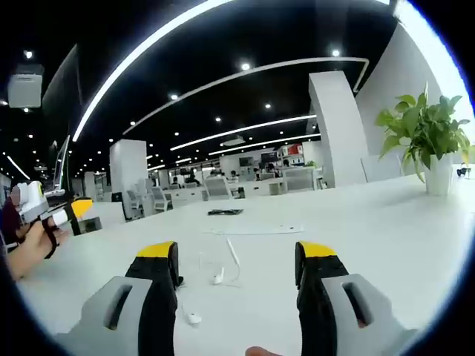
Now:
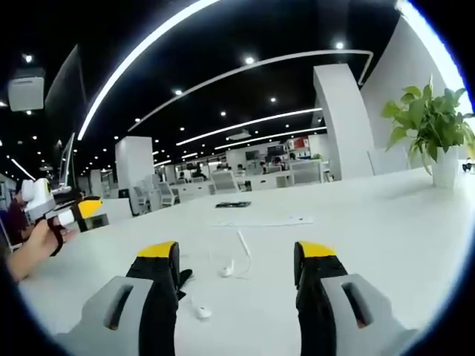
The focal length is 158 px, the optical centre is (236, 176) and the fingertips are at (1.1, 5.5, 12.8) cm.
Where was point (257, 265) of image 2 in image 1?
[249, 272]
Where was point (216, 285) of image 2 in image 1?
[207, 292]
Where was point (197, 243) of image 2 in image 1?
[189, 249]
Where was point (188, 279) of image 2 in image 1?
[180, 286]
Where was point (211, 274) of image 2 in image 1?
[202, 281]
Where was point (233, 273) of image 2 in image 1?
[223, 281]
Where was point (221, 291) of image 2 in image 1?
[213, 297]
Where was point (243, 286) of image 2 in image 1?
[235, 293]
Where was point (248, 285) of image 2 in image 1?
[240, 292]
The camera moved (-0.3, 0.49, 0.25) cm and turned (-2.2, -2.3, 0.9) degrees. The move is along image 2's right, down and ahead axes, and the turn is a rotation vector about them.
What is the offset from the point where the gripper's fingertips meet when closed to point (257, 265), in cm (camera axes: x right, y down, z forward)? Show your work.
In image 1: (249, 272)
Lens distortion: too large to triangulate
Depth ≈ 20.8 cm
Right of the camera ≈ 3.2 cm
Down from the camera ≈ 13.3 cm
Offset = (right, down, depth) − fingertips = (3.2, 13.3, 20.8) − (1.1, 5.5, 12.8) = (2.1, 7.8, 8.0) cm
Between the fingers? no
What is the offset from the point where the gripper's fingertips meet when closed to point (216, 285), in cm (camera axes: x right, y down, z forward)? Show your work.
In image 1: (207, 292)
Lens distortion: too large to triangulate
Depth ≈ 16.5 cm
Right of the camera ≈ -2.6 cm
Down from the camera ≈ 14.0 cm
Offset = (right, down, depth) − fingertips = (-2.6, 14.0, 16.5) − (1.1, 5.5, 12.8) = (-3.7, 8.5, 3.7) cm
Between the fingers? no
